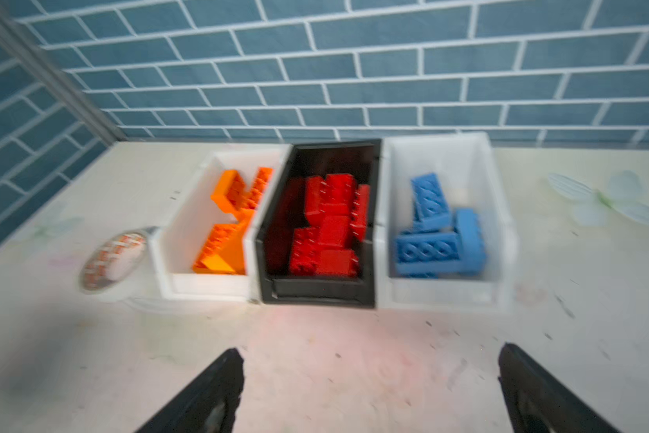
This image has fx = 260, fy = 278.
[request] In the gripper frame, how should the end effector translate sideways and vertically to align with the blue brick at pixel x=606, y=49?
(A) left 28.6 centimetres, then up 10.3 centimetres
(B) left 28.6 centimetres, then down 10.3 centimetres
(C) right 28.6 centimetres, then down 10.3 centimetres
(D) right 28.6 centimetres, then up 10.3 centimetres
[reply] (D)
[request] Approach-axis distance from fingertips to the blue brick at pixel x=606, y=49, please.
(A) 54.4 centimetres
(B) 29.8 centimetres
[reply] (B)
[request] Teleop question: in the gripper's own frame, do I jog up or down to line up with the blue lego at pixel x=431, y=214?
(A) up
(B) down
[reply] (B)
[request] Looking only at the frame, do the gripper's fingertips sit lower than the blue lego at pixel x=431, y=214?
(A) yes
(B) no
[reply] (A)
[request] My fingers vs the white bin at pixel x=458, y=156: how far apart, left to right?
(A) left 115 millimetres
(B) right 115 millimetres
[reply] (B)
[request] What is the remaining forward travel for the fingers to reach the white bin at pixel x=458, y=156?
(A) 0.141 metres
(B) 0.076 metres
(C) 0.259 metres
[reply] (C)
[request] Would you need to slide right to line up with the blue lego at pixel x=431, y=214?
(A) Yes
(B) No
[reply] (A)
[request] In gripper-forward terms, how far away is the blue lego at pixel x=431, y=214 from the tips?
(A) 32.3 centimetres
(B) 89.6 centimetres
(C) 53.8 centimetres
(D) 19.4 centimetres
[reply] (D)
